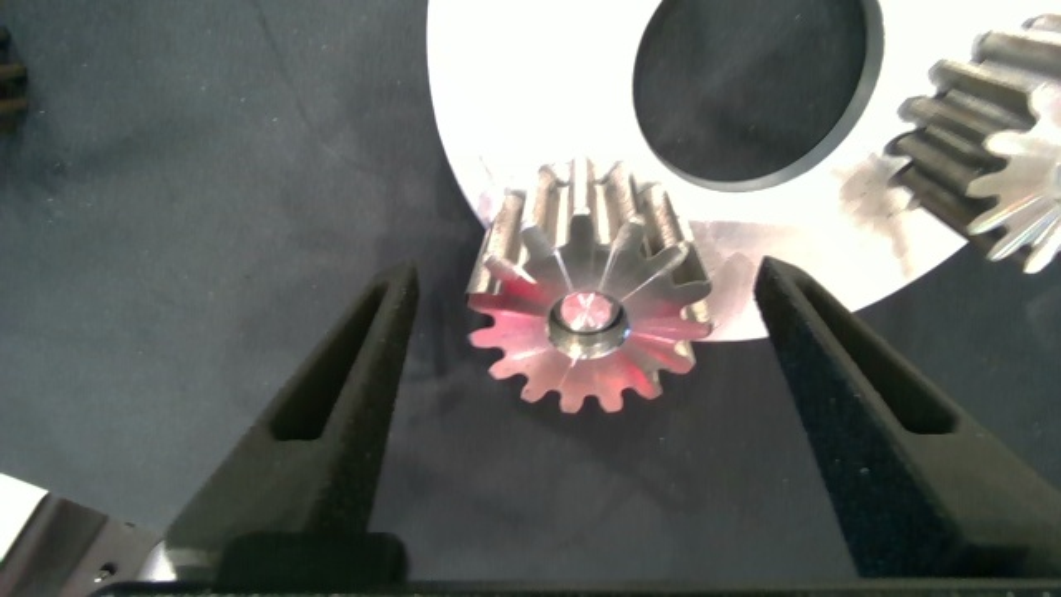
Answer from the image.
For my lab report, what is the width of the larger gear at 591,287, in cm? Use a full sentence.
For the larger gear at 591,287, the width is 4.6 centimetres.
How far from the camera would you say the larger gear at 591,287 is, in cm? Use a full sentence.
The camera is separated from the larger gear at 591,287 by 10.4 centimetres.
